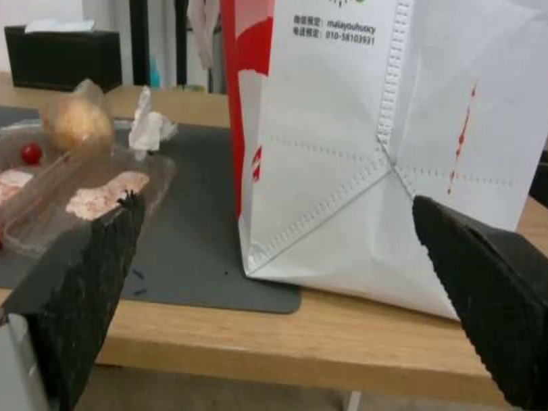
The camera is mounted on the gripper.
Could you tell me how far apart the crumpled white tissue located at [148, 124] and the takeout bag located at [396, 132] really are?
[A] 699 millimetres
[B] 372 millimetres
B
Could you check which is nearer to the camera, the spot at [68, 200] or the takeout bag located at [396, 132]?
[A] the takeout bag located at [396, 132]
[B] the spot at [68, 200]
A
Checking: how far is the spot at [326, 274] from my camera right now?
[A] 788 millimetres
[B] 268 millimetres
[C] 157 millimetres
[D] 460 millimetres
B
